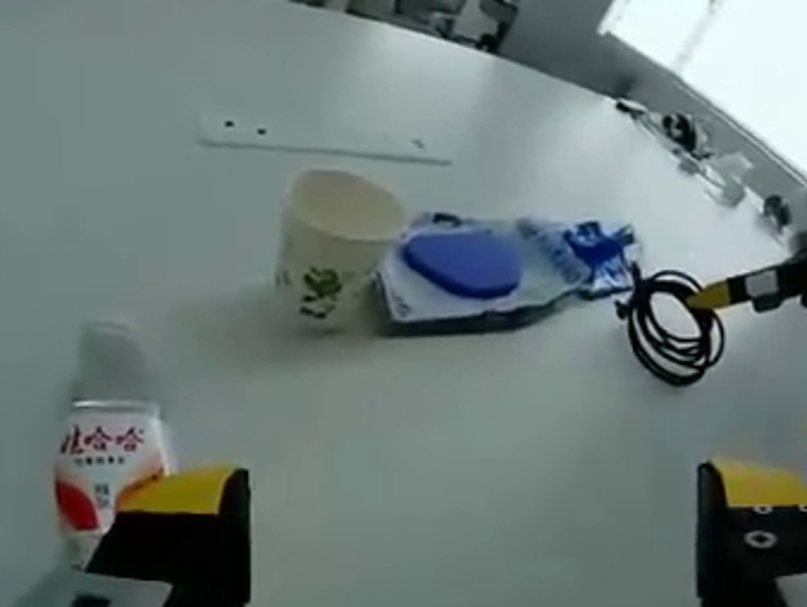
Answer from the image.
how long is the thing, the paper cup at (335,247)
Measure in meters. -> About 0.091 m.
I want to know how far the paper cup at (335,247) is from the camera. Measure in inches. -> About 10.0 in.
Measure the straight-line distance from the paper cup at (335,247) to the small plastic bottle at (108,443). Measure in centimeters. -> About 15.1 cm.
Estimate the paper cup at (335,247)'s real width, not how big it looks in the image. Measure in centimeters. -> About 6.0 cm.
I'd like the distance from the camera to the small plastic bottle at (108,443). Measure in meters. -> About 0.134 m.
